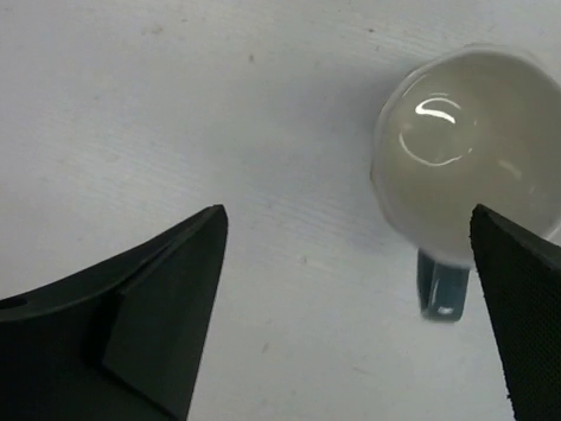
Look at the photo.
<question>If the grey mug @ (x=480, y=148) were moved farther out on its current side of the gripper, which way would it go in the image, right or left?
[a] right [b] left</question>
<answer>a</answer>
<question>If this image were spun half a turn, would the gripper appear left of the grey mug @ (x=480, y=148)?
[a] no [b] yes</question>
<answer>a</answer>
